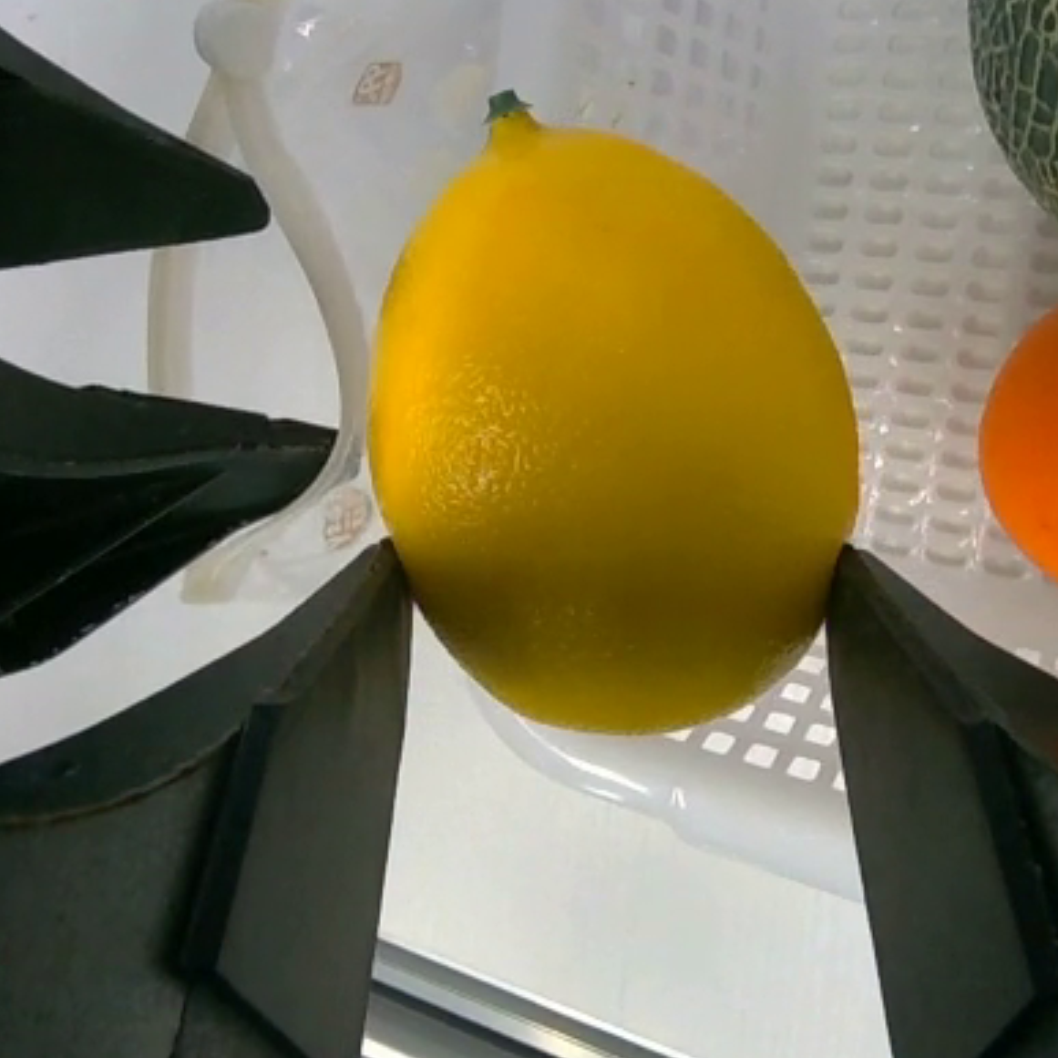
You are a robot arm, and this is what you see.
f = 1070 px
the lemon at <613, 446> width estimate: 2.5 inches.
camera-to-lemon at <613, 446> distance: 4.8 inches.
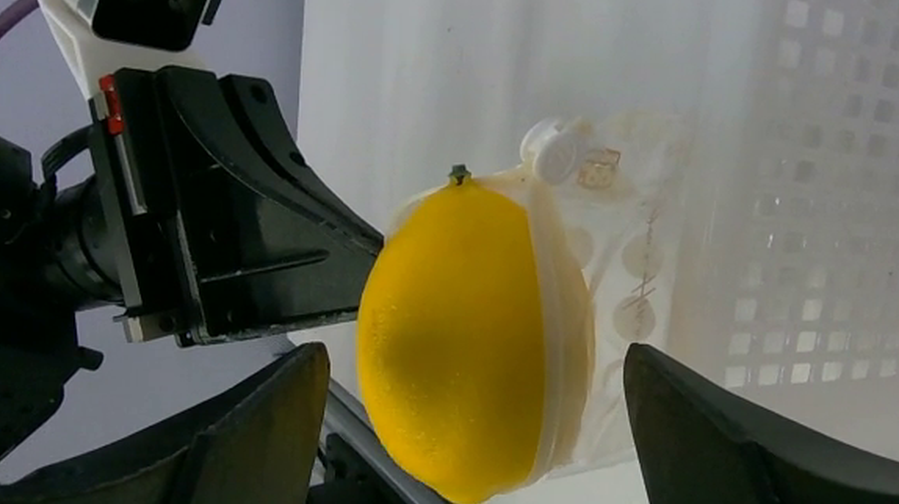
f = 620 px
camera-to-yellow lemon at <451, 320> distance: 5.8 inches.
